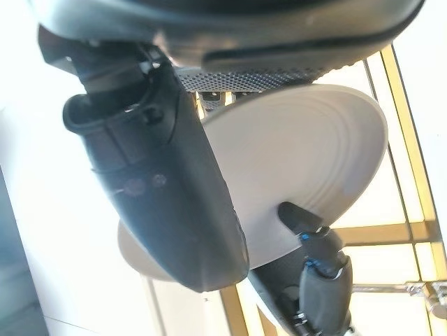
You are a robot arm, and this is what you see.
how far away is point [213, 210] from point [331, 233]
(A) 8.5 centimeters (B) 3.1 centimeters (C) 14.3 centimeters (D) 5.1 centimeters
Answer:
C
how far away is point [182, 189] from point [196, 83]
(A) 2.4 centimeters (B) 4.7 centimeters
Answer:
B
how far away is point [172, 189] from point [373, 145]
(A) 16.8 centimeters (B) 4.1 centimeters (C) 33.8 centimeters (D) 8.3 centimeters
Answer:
A
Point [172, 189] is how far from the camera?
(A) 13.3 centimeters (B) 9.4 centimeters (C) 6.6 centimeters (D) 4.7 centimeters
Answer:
C
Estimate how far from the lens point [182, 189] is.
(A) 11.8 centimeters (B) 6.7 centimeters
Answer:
B
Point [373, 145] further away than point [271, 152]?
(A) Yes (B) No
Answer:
A
